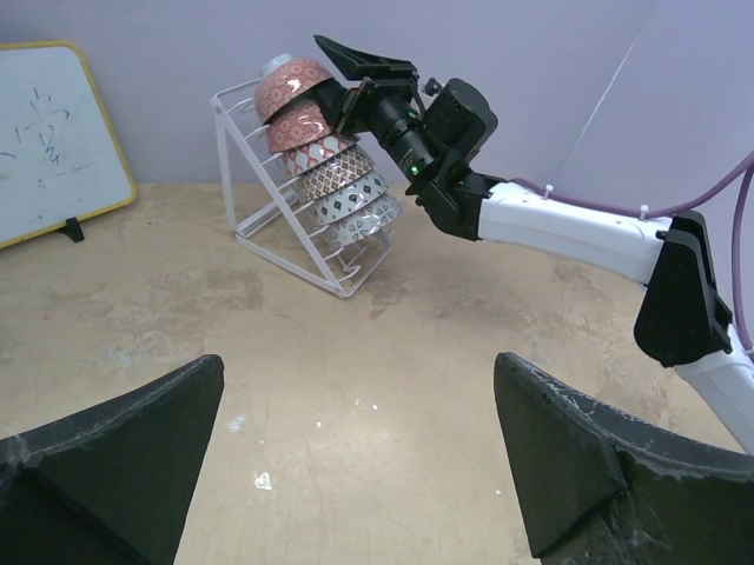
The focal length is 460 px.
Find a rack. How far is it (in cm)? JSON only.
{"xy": [342, 270], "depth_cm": 69.0}
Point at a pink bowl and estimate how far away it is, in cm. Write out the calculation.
Location: (291, 79)
Edge pixels: (256, 106), (319, 62)
Size in pixels = sqrt((319 - 256)^2 + (106 - 62)^2) = 77 px
True size ≈ 9.7 cm
Depth = focal length * true size / size in pixels = 460 * 9.7 / 77 = 57.9 cm
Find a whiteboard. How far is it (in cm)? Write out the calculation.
Location: (64, 170)
Edge pixels: (67, 44), (67, 218)
Size in pixels = 218 - 44 = 174 px
True size ≈ 21.7 cm
Depth = focal length * true size / size in pixels = 460 * 21.7 / 174 = 57.4 cm
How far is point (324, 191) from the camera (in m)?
0.591
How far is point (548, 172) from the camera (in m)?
1.090
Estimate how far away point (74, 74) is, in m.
0.581
